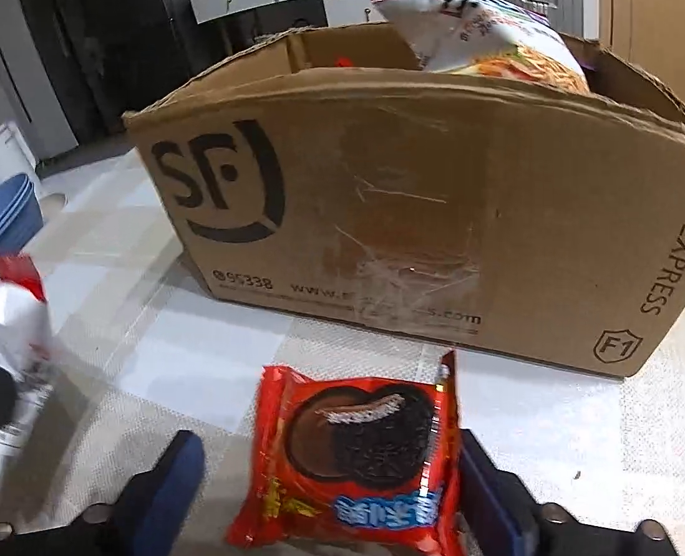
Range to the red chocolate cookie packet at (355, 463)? about 106 millimetres
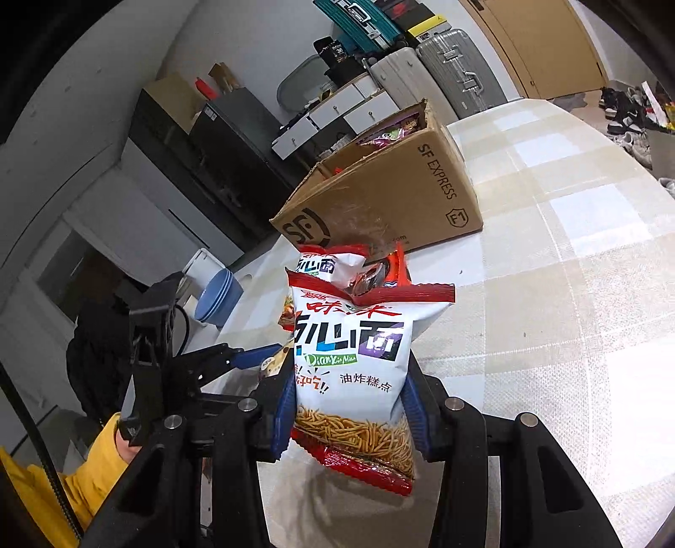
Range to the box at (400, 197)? about 223 millimetres
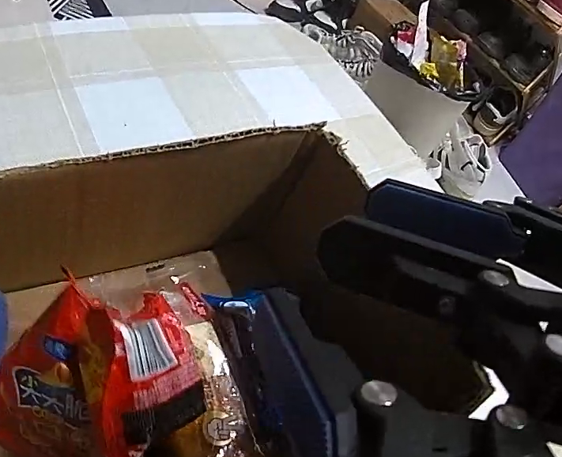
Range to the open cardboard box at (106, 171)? about 228 millimetres
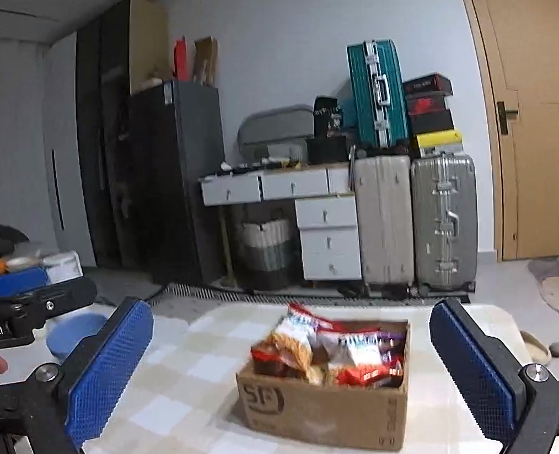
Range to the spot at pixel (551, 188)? about 1972 millimetres
